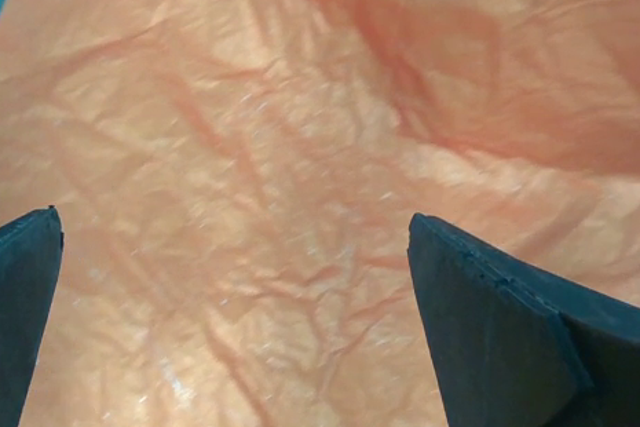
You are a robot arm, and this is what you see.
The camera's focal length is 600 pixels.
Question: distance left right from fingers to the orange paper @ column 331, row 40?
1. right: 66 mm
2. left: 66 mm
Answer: 1. right: 66 mm

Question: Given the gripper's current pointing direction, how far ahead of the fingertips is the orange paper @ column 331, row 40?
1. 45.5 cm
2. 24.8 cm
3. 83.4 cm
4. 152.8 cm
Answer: 2. 24.8 cm

